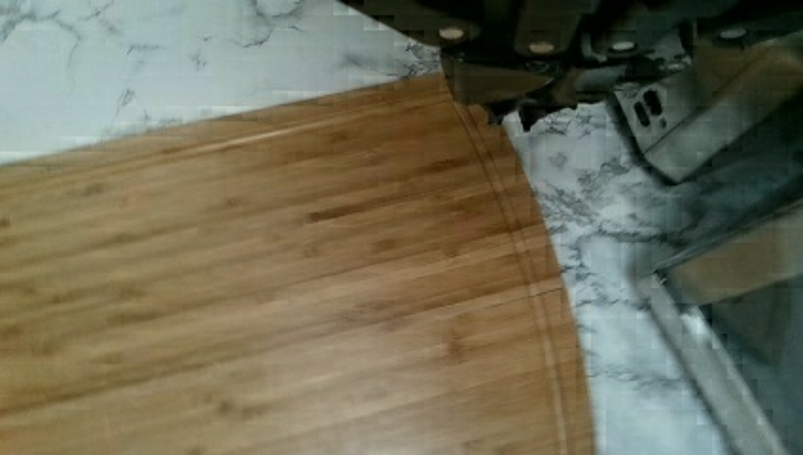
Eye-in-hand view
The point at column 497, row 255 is 0.018 metres above the work surface.
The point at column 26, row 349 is 0.017 metres above the work surface.
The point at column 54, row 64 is 0.000 metres above the work surface.
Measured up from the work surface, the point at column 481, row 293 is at 0.018 metres.
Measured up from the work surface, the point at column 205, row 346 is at 0.018 metres.
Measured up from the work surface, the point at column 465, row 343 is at 0.018 metres.
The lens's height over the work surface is 0.387 metres.
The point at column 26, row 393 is 0.017 metres above the work surface.
